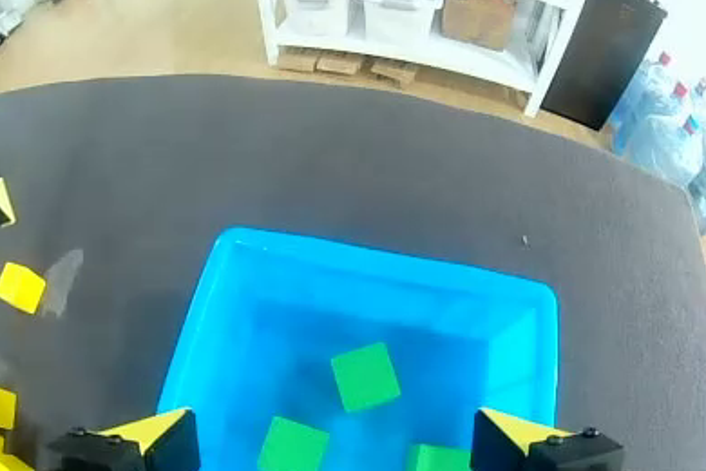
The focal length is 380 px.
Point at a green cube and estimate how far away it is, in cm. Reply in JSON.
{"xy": [366, 379], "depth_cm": 18.6}
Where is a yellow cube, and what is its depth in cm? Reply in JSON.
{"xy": [20, 285], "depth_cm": 21.7}
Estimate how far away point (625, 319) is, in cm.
23.5
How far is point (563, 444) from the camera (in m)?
0.075
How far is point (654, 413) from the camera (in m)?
0.206
